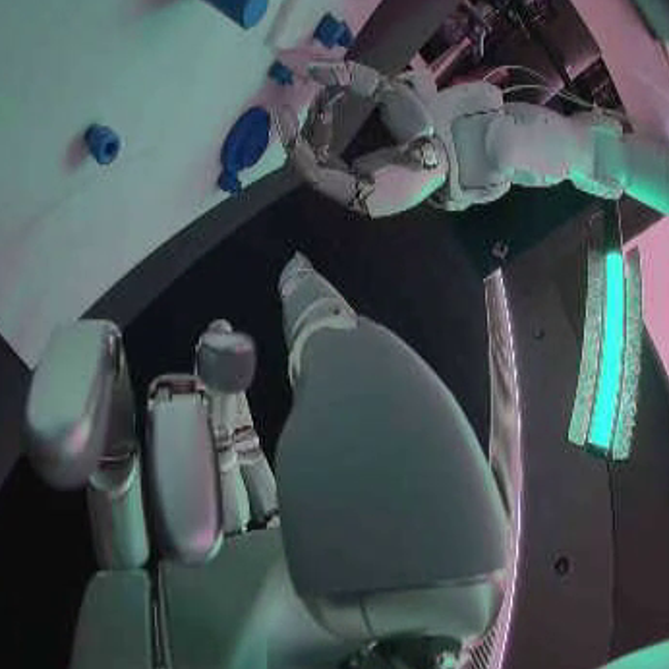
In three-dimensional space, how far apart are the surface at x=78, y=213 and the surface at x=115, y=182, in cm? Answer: 2.8
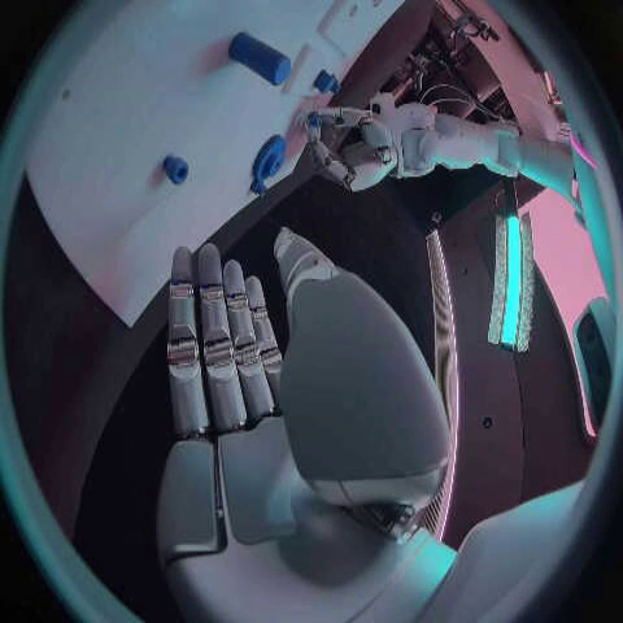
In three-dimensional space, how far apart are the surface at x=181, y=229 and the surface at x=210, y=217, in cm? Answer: 5.2
